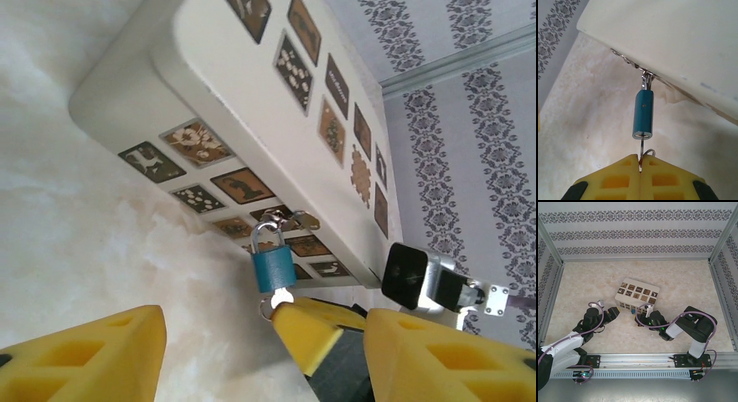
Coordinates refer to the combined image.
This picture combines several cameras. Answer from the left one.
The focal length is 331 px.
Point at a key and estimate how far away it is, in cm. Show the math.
Location: (284, 295)
Edges: (271, 300), (291, 293)
Size in pixels = sqrt((291 - 271)**2 + (300 - 293)**2) = 21 px
Real size ~ 1.3 cm
Depth = focal length * real size / size in pixels = 331 * 1.3 / 21 = 20.5 cm
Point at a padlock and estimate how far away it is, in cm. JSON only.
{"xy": [274, 266], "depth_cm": 19.8}
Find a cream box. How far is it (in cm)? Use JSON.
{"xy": [244, 93], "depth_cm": 14.2}
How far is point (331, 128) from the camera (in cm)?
22.0
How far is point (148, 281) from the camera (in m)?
0.183
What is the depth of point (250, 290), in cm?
25.5
